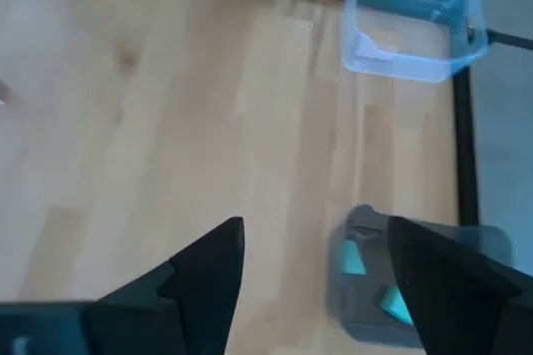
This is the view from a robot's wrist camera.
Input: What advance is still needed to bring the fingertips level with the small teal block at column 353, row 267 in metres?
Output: 0.220
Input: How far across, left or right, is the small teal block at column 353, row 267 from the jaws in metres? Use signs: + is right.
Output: 0.070
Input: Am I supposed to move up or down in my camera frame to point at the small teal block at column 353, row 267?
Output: down
